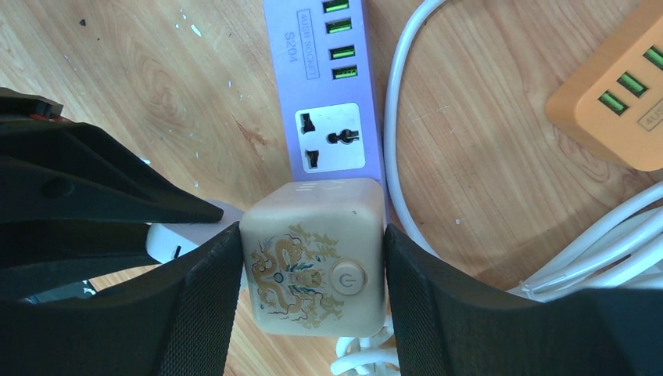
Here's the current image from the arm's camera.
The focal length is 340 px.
Q: To set a cup down as far from the white plug located at [173, 238] as possible, which side of the image should it go on, left or right?
A: right
Q: A bar sliding in from the left side of the image would reach which one last, the beige cube plug located at [311, 230] or the white plug located at [173, 238]?
A: the beige cube plug
